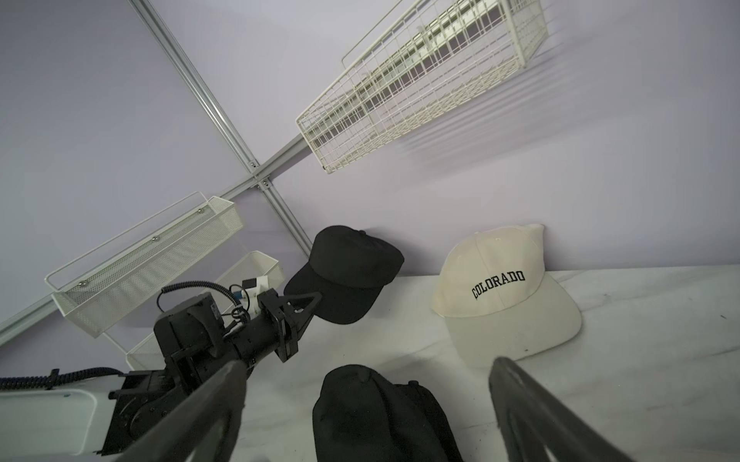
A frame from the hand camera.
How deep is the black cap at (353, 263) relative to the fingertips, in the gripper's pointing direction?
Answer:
35.3 cm
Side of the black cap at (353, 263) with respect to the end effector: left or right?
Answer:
Left
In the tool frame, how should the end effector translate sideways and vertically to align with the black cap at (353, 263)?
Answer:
2.7 cm left, then 19.6 cm down
